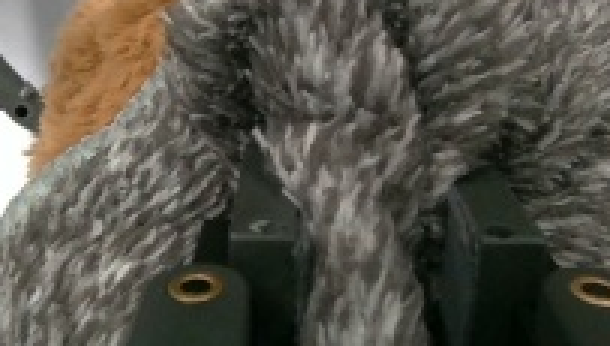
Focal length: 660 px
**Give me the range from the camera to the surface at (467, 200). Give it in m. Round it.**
0.08

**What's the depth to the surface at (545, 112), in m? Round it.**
0.10

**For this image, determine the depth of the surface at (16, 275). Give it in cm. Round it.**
9

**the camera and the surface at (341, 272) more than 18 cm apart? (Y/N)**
N.

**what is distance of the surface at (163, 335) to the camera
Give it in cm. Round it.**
6

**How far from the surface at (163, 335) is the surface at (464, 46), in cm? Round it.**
5

